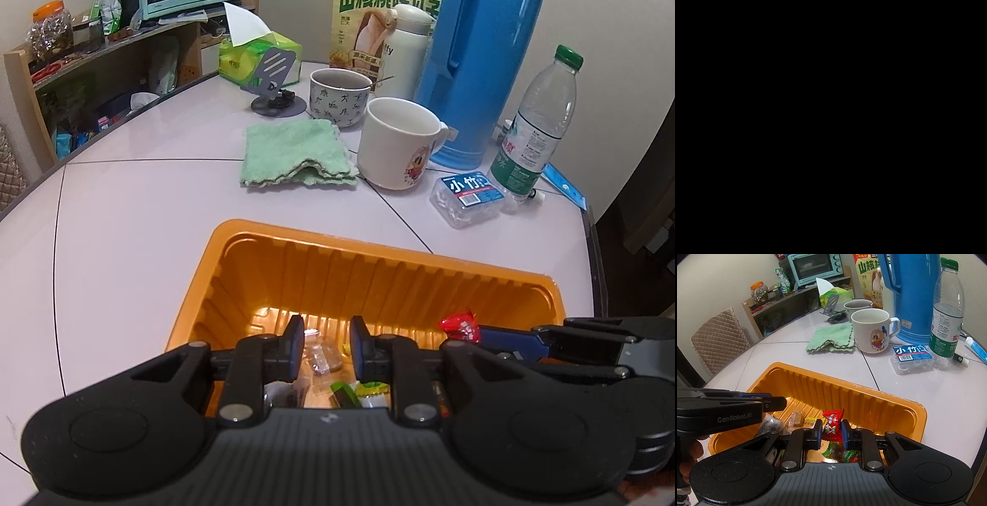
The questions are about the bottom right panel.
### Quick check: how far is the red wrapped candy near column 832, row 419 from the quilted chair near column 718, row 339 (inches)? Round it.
46

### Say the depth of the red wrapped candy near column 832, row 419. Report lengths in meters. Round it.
0.14

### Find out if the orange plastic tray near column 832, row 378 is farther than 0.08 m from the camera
yes

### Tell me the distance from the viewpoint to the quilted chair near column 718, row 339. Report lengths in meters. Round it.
0.81

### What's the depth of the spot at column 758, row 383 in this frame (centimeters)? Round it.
24

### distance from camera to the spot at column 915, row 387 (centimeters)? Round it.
24

